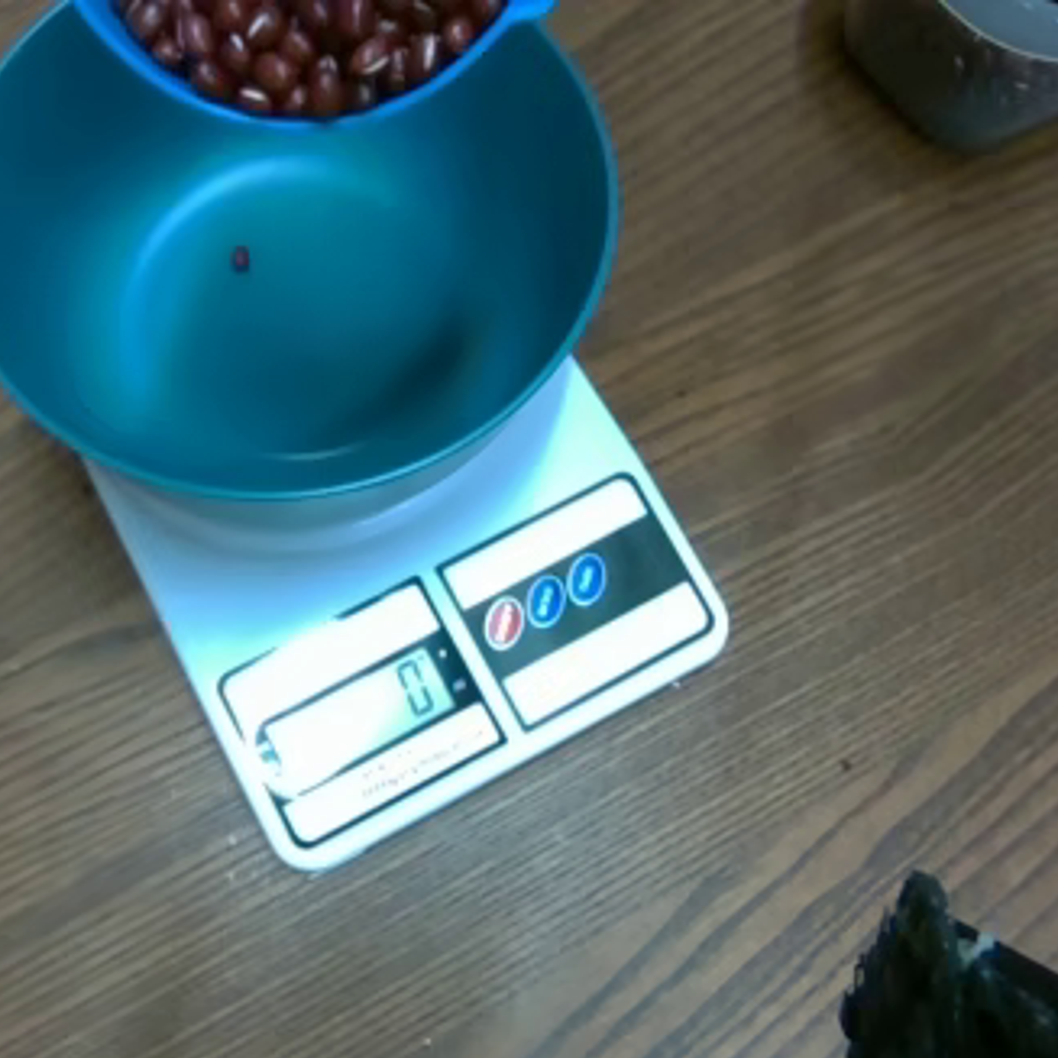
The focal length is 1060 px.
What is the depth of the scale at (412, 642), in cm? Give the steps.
Real size ≈ 15.3 cm
Opposite edges: (190, 678), (635, 456)
Size in pixels = √((635 − 190)² + (678 − 456)²) = 497 px
Depth = focal length × real size / size in pixels = 1060 × 15.3 / 497 = 32.6 cm
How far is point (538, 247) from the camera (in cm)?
30.6
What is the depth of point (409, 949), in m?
0.307
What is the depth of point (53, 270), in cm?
30.7
